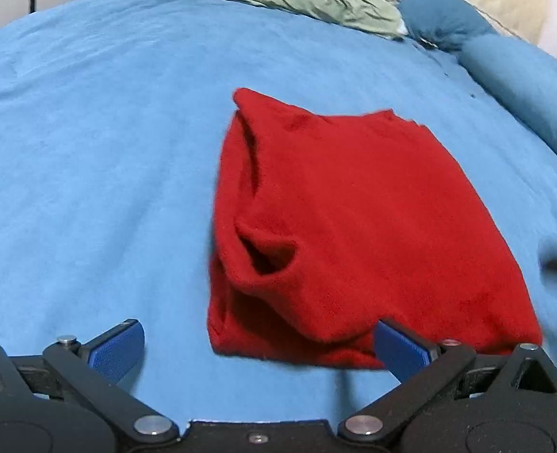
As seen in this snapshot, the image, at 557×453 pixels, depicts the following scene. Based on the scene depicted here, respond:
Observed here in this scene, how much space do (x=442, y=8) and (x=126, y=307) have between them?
1550 mm

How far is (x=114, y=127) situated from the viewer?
0.884ft

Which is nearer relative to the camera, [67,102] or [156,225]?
[156,225]

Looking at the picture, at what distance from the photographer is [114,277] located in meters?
0.165

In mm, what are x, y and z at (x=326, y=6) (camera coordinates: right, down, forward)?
(164, -716, 1002)

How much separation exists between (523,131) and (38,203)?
34.39 inches

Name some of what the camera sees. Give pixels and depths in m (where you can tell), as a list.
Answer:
- blue bed (47, 172): 0.209 m
- folded red garment (353, 235)

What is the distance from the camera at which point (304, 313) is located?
151 mm

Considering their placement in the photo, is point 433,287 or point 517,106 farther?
point 517,106

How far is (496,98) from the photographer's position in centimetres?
84.7

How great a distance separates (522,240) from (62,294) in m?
0.394

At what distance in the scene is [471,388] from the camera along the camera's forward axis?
85 millimetres

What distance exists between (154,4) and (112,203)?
28.90 inches

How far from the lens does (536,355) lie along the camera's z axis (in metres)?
0.079

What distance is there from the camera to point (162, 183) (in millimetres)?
231

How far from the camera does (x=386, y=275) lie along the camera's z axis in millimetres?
182

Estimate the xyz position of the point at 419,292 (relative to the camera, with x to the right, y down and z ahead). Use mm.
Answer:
(77, 35, 181)

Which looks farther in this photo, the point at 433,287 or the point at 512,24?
the point at 512,24
